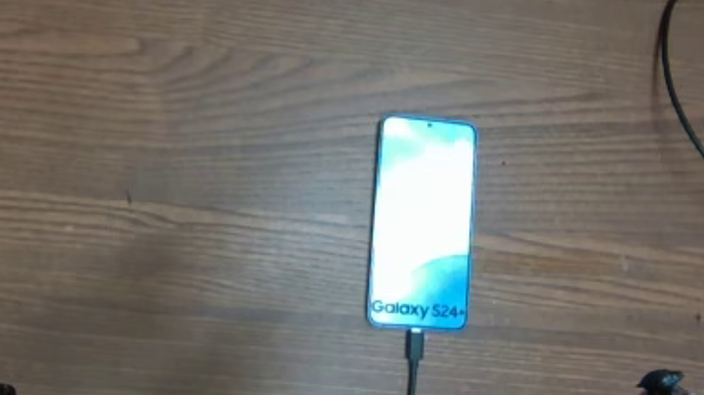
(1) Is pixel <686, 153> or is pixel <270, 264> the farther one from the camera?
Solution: pixel <686, 153>
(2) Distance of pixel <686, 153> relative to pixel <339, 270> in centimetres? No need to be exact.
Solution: 30 centimeters
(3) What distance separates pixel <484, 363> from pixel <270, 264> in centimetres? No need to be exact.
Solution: 18 centimeters
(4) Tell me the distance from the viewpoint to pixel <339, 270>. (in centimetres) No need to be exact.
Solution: 44 centimeters
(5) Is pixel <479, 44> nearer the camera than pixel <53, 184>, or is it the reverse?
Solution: pixel <53, 184>
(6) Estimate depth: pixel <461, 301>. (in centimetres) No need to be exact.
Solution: 45 centimeters
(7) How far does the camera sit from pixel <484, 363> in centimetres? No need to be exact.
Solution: 45 centimeters
